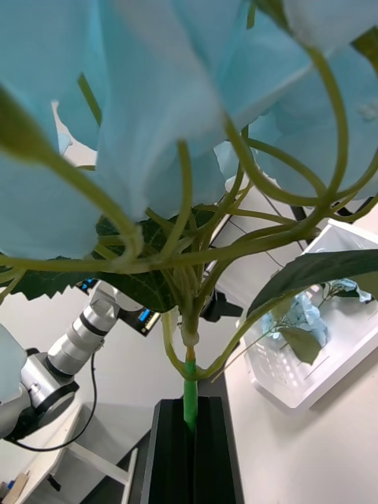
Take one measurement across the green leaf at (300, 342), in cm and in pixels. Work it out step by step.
Actual size ≈ 5.8 cm
Edges: (291, 349), (312, 335)
Apparent size = √((312 - 291)² + (349 - 335)²) = 25 px
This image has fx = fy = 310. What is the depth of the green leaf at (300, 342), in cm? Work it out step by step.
Distance from the camera = focal length · actual size / apparent size = 310 · 5.8 / 25 = 71.9 cm
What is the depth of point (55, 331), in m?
2.346
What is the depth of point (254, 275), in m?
2.398
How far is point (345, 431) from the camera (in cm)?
51.4
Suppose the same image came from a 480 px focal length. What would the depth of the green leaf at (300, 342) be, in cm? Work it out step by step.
Distance from the camera = focal length · actual size / apparent size = 480 · 5.8 / 25 = 111.4 cm
